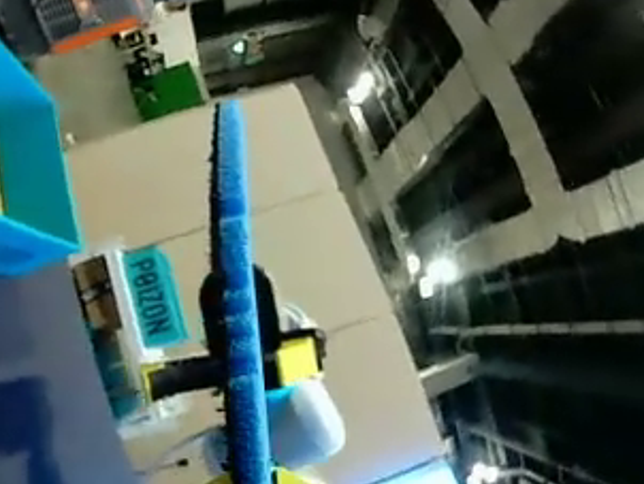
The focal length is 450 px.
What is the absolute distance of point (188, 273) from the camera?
2.389 m

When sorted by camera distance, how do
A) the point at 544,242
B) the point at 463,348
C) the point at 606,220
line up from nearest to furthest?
the point at 606,220 < the point at 544,242 < the point at 463,348

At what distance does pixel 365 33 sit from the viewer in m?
7.071

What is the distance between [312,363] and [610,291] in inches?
192.17

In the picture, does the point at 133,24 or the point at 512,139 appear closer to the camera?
the point at 133,24

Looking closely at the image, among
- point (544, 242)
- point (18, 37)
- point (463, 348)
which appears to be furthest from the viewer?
point (463, 348)

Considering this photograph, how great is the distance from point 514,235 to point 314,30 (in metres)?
5.098

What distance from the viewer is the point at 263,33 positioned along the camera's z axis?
7.436 metres

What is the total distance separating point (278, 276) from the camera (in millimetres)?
2431

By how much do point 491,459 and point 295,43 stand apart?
7768mm

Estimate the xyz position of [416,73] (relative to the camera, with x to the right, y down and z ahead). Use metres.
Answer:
(1.438, -2.491, 6.249)

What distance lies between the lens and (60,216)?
67.3cm

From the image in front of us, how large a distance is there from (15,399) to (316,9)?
8.174 meters

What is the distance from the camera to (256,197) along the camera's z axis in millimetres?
2585

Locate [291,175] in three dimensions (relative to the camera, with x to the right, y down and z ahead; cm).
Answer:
(-17.7, -39.3, 265.5)

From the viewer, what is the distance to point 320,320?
92.65 inches

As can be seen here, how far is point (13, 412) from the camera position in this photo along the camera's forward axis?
497mm

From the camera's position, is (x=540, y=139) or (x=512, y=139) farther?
(x=512, y=139)

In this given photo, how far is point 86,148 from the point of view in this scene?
2552 millimetres

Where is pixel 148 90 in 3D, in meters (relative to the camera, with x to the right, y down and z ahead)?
(-2.824, -2.631, 6.913)

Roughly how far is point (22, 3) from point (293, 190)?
2.296m

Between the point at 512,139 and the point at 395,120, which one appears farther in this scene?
the point at 395,120

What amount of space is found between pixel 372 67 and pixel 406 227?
2.748 m
